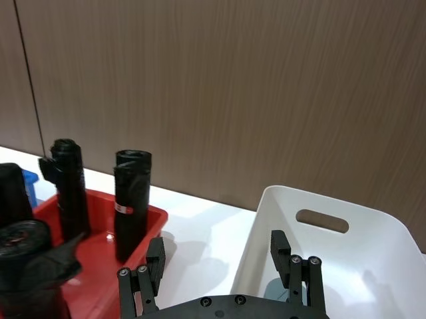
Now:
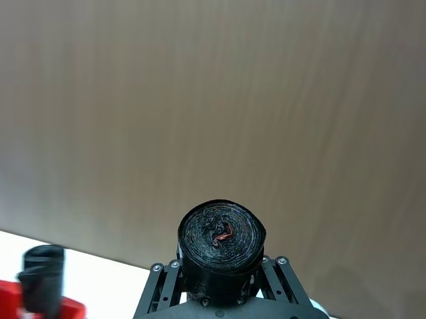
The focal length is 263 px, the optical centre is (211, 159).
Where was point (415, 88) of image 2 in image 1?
out of view
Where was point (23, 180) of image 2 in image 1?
[96, 116]
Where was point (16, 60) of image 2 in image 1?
out of view
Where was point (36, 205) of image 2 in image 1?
[107, 140]
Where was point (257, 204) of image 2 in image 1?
[325, 125]
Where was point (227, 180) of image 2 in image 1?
[295, 101]
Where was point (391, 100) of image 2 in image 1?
out of view
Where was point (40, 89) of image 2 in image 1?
[111, 21]
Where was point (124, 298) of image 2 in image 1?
[193, 220]
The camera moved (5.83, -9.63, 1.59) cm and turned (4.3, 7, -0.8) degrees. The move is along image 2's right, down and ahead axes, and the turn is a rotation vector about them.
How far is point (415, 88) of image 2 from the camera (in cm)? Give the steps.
Same point in image 1: out of view, so can't triangulate
Estimated depth ≈ 34.3 cm
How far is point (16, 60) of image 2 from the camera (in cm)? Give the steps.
Same point in image 1: out of view, so can't triangulate
Estimated depth ≈ 42.7 cm
